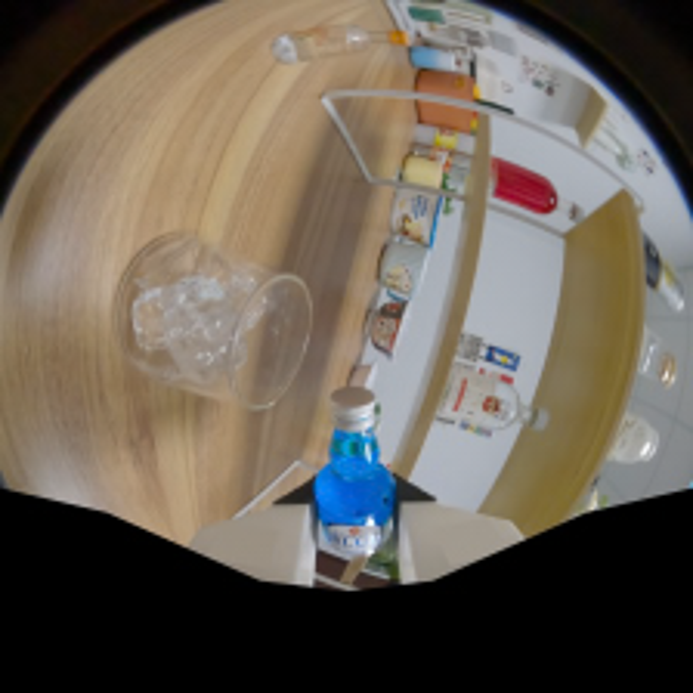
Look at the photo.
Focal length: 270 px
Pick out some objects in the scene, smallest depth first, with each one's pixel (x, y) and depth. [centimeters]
clear glass cup: [199, 320]; 9.3 cm
ice cube: [150, 329]; 9.6 cm
red bottle: [512, 184]; 15.2 cm
wooden shelf: [459, 292]; 15.7 cm
clear bottle: [468, 397]; 17.5 cm

